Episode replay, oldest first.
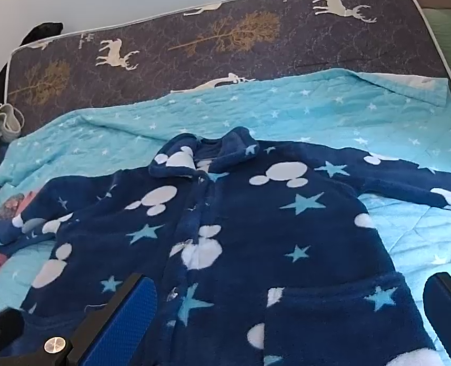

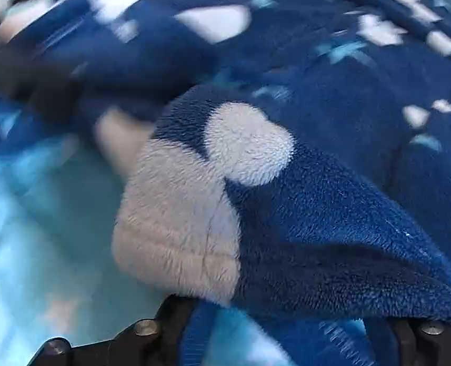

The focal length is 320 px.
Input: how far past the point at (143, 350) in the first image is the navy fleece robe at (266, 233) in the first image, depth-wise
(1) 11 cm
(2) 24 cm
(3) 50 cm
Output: (1) 11 cm
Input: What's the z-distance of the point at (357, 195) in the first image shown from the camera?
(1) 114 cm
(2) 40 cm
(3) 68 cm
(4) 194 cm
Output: (2) 40 cm
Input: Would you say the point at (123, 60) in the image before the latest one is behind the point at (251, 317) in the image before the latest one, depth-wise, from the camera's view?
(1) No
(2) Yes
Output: (2) Yes
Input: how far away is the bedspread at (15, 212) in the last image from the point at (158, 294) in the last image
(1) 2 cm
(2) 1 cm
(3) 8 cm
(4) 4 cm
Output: (3) 8 cm
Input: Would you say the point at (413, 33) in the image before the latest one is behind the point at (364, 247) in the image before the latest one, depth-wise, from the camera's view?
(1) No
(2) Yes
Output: (2) Yes
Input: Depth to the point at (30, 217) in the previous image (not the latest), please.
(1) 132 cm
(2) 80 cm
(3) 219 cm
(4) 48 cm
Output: (4) 48 cm
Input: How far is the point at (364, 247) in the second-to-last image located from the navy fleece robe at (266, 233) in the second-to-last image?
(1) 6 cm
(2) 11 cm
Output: (2) 11 cm
